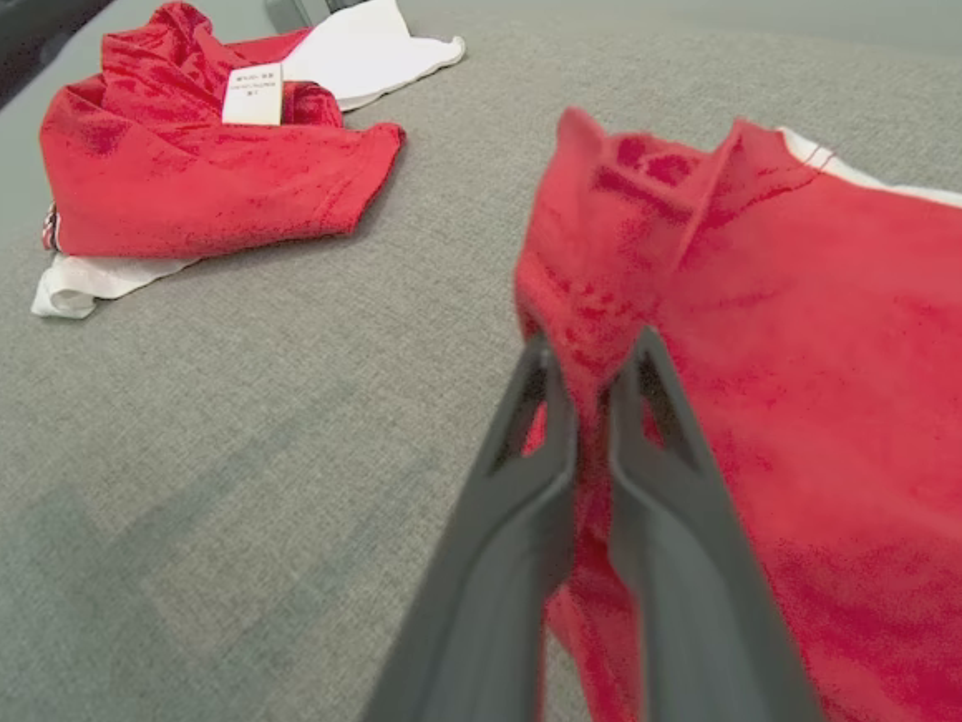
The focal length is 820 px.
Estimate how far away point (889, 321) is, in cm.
17.3
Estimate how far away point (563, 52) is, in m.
0.44
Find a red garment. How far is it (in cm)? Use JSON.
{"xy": [181, 183], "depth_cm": 36.2}
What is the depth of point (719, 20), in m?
0.79
